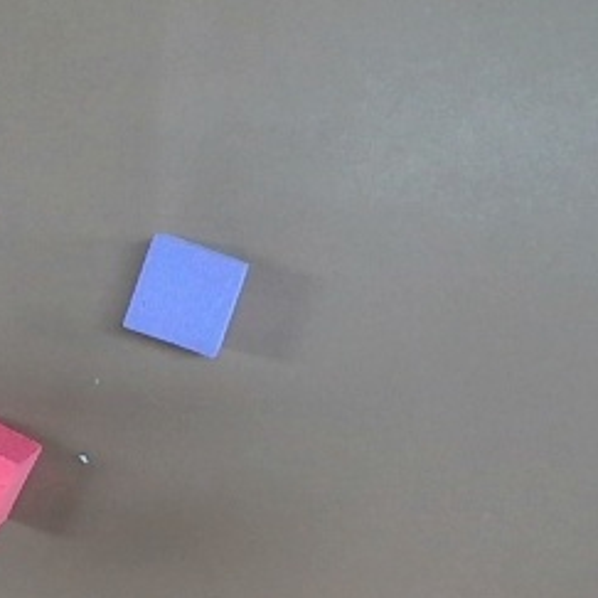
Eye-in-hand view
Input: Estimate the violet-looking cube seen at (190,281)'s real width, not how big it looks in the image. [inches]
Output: 2.5 in wide.
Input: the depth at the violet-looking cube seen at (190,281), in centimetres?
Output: I'd estimate 57.9 cm.
